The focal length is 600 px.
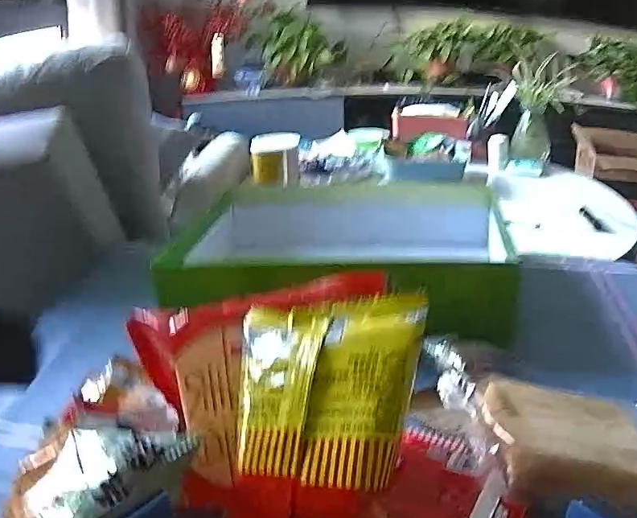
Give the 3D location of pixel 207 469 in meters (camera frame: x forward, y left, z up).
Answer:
(0.277, 0.056, -0.101)

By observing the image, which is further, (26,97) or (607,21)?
(607,21)

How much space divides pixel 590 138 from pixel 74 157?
2.255 metres

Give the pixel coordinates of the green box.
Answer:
(340, 261)

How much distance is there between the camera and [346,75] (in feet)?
8.257

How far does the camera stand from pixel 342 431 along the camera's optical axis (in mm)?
233

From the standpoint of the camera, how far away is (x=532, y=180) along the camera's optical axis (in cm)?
118.5

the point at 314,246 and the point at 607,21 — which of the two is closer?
the point at 314,246

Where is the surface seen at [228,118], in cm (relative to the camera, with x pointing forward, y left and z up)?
(247.9, 38.6, 60.1)

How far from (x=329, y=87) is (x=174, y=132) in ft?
5.388

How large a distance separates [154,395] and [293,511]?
0.532 ft

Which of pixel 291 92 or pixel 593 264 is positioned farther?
pixel 291 92

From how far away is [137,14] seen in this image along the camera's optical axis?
7.793 feet

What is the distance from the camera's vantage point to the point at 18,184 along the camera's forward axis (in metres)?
0.552

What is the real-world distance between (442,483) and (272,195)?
1.343ft

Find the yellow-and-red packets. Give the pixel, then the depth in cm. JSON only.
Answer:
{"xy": [324, 405], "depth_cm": 24.2}

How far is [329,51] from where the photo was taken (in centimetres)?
238.0

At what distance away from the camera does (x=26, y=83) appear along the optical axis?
605 mm

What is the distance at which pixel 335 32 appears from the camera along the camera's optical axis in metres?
2.498
